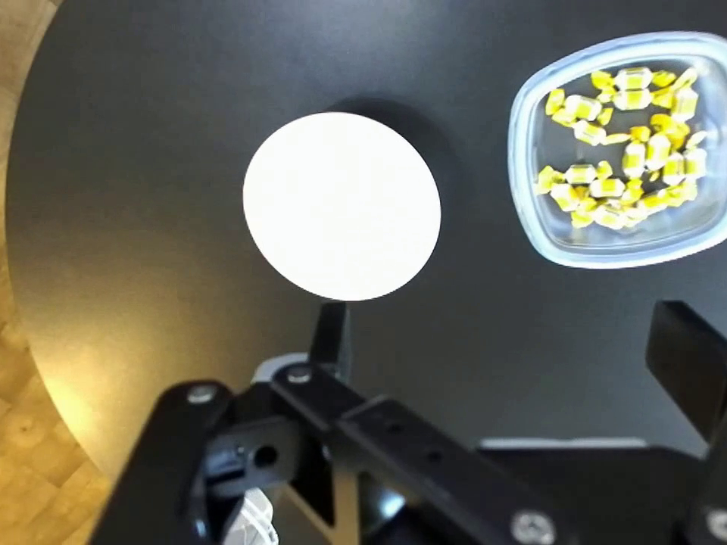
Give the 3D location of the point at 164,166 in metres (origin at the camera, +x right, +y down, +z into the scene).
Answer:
(-0.192, -0.103, 0.552)

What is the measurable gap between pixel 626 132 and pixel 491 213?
12.9cm

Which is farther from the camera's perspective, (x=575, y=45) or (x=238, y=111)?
(x=238, y=111)

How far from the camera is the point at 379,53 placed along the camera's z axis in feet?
1.52

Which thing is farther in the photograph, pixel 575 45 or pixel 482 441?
pixel 482 441

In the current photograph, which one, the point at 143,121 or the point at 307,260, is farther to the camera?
the point at 143,121

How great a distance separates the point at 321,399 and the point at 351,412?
0.01m

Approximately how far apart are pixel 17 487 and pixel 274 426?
8.300 feet

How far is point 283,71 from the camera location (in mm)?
487

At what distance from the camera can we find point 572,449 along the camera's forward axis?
96 mm

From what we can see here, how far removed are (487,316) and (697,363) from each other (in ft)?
1.37

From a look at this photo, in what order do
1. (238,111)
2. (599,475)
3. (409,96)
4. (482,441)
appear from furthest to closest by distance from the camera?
1. (482,441)
2. (238,111)
3. (409,96)
4. (599,475)

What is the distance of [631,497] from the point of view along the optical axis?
0.271 feet

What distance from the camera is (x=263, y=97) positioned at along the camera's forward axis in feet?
1.64

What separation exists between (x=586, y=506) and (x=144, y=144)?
547 millimetres

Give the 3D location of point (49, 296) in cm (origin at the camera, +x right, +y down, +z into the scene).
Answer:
(-35.6, 2.7, 65.6)

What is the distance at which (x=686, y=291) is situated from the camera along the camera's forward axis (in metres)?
0.49

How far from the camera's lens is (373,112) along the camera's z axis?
484 millimetres

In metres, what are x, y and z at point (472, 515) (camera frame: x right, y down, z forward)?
(0.014, 0.031, 0.070)

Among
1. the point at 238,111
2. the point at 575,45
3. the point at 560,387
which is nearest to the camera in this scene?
the point at 575,45

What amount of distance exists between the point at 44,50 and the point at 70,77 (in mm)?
30

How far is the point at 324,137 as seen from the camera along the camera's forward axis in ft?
1.58

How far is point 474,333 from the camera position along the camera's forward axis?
1.827 ft
